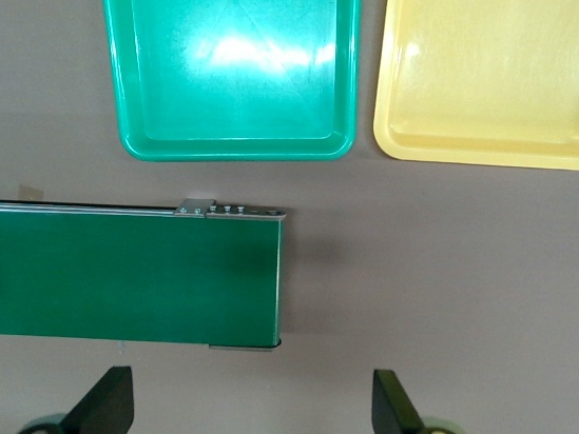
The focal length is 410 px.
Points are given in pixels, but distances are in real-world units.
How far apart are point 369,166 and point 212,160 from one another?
6.95 inches

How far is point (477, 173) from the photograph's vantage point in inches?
18.35

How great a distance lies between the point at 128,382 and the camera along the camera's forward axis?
145 millimetres

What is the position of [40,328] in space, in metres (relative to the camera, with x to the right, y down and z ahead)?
(-0.283, 0.126, 0.451)

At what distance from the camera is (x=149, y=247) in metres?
0.424

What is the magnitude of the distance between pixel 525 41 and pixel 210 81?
33.2 centimetres

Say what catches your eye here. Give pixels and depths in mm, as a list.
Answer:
- green tray [230,65]: 439 mm

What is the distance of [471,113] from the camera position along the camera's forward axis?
1.474 ft

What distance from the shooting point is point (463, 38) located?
428 millimetres

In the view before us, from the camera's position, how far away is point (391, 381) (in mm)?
133

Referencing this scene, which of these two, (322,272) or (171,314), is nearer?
(171,314)

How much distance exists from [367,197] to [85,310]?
342 mm

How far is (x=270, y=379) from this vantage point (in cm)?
54.6

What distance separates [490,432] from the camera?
56.8 centimetres

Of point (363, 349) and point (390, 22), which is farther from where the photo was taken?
point (363, 349)

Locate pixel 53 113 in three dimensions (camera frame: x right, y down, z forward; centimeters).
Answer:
(-26.5, -11.6, 45.5)

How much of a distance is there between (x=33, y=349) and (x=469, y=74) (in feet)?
2.101

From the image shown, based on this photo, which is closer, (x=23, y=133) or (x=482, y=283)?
(x=23, y=133)
